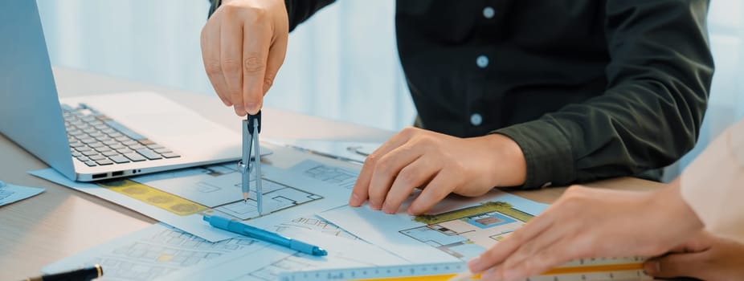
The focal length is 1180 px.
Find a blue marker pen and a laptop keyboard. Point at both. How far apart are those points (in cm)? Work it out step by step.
Blue marker pen: pixel (263, 234), depth: about 113.5 cm
Laptop keyboard: pixel (107, 140), depth: about 144.2 cm
Difference across the image: about 23.8 cm
Depth difference = 144.2 - 113.5 = 30.7 cm
Straight-line distance = sqrt(difference across the image^2 + depth difference^2) = sqrt(23.8^2 + 30.7^2) = 38.8 cm
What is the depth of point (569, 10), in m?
1.604
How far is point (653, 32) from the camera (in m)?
1.437
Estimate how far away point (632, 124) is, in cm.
135.4
